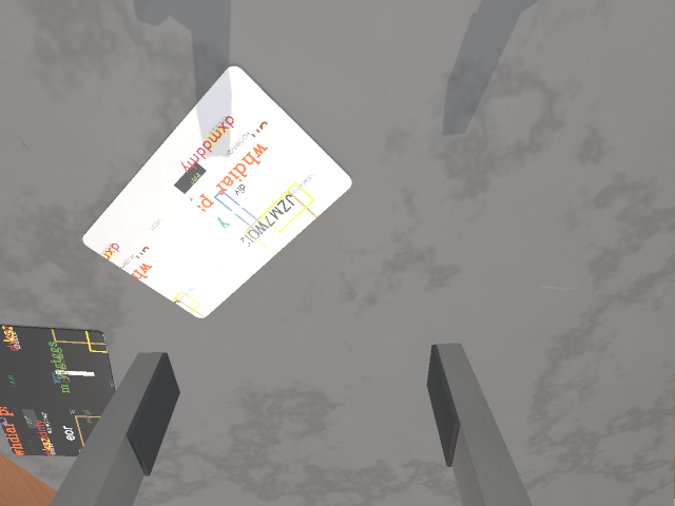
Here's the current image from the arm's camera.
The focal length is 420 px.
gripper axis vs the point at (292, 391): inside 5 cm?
No.
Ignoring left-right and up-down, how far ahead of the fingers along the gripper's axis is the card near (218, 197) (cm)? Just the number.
5.8
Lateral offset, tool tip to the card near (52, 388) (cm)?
11.8 left
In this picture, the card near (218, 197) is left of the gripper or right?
left
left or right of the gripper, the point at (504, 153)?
right
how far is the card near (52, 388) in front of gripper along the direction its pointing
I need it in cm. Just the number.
5.4
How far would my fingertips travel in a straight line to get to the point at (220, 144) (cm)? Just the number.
7.7
